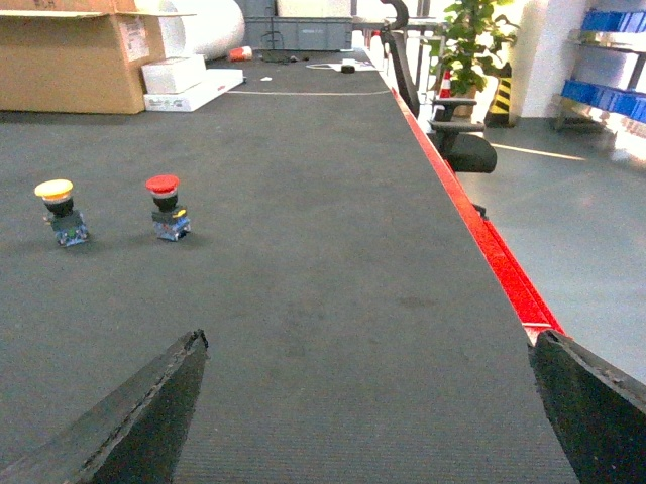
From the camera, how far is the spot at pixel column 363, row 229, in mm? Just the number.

570

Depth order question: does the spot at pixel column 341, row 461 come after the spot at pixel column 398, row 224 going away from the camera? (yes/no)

no

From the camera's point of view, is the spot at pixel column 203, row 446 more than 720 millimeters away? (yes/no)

no

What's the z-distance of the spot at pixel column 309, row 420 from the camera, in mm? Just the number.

306

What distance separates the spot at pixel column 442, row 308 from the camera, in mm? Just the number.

419

